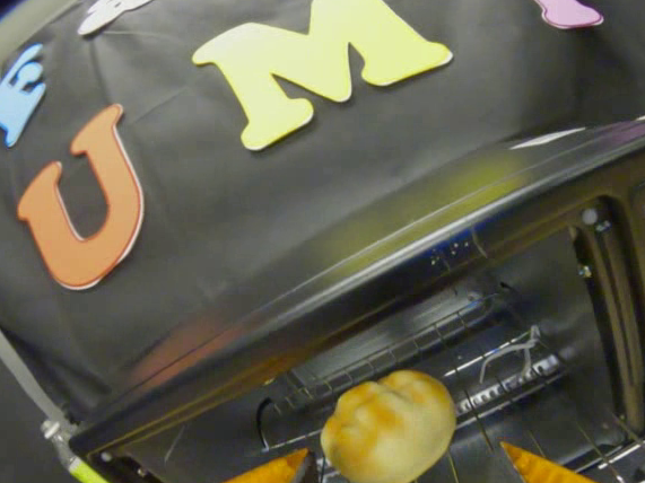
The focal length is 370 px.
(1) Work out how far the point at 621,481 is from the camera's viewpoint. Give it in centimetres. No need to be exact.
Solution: 9 cm
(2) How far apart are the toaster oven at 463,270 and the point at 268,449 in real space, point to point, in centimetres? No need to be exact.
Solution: 24 cm
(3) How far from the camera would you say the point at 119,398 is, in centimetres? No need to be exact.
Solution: 12 cm
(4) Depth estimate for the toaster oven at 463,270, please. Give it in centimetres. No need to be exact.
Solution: 9 cm
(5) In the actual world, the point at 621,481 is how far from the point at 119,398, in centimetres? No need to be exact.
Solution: 23 cm
